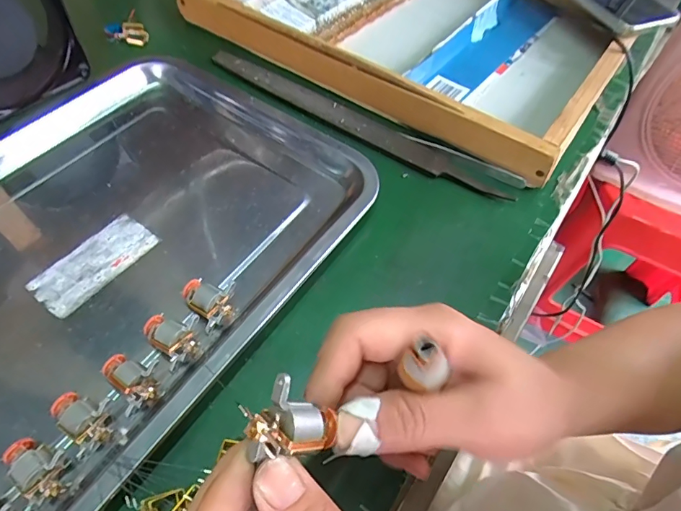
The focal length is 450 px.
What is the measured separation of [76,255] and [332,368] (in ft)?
0.734

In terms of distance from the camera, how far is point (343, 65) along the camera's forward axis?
0.388 m

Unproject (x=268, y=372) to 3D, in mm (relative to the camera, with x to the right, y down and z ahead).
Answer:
(-43, 70, 267)

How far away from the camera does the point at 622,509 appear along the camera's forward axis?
0.305 metres

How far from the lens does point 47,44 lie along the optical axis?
36.8cm

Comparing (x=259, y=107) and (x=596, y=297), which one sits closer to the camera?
(x=259, y=107)

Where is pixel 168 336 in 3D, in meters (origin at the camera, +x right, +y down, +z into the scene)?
(-0.099, 0.047, 0.258)

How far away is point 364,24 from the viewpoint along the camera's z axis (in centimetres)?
47.6

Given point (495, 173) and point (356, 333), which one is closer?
point (356, 333)

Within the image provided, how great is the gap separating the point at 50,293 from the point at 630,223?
86.1cm

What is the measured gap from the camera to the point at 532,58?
46.2 cm

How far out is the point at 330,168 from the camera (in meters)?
0.349

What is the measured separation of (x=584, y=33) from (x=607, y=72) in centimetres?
11.2

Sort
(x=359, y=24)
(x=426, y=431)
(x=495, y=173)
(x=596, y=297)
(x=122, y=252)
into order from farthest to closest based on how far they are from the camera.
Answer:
1. (x=596, y=297)
2. (x=359, y=24)
3. (x=495, y=173)
4. (x=122, y=252)
5. (x=426, y=431)

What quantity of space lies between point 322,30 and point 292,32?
5.3cm

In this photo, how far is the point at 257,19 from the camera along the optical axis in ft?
1.357

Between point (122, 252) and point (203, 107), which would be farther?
point (203, 107)

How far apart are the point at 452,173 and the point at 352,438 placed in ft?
0.845

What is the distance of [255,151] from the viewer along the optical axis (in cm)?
37.0

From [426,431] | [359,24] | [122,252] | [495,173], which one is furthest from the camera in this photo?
[359,24]

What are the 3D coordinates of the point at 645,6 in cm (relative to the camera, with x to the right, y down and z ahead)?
(36.1, -29.5, 52.8)

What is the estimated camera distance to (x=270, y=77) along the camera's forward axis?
1.368 ft

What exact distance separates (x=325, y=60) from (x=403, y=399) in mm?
327
